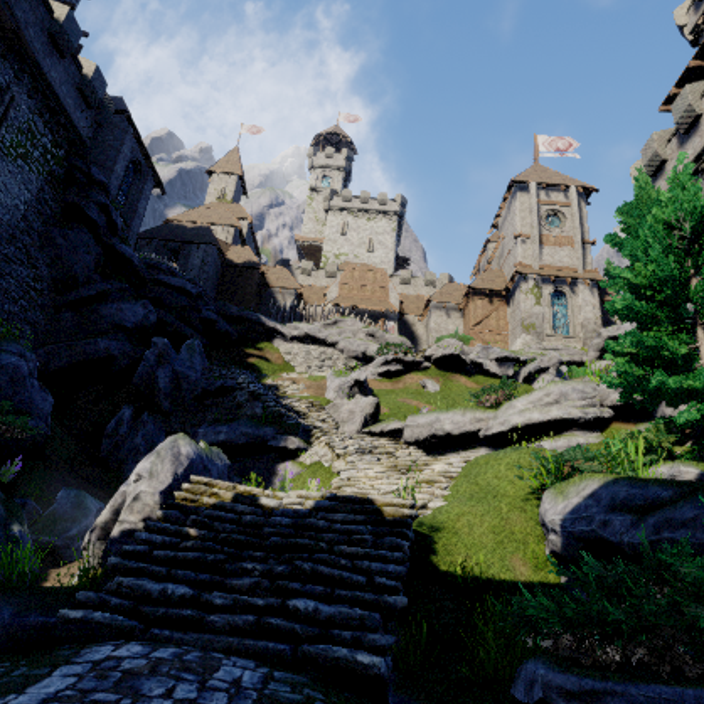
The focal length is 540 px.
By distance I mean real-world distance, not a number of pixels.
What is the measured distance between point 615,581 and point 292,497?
5889 mm

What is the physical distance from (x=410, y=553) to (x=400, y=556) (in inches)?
57.8

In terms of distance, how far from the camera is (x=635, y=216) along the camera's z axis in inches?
809

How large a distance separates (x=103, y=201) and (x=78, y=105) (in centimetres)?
475

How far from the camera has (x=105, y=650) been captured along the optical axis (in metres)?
5.21

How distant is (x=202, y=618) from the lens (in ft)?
20.8

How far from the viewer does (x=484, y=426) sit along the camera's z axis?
1831 centimetres

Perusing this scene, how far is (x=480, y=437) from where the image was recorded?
1830 cm

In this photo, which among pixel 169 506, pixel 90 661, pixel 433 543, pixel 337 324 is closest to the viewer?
pixel 90 661

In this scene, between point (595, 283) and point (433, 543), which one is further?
point (595, 283)

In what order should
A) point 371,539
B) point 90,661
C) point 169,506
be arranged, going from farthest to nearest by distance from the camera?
point 169,506, point 371,539, point 90,661

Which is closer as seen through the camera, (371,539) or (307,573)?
(307,573)

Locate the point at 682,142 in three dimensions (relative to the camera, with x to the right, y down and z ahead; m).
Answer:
(15.89, -10.13, 25.16)

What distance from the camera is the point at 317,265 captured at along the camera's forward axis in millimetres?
75848

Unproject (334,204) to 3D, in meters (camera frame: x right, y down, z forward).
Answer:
(-2.51, -20.99, 74.75)

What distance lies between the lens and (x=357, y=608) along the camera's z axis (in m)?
6.45

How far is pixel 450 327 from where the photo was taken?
46.3 m

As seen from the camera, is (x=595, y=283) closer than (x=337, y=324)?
No

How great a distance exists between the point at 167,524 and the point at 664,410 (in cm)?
1366

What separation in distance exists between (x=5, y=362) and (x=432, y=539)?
13.7 m

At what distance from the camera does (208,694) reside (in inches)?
176

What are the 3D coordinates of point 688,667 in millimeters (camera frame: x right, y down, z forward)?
(2412, 2249, 4019)

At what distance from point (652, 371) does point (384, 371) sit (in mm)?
17806
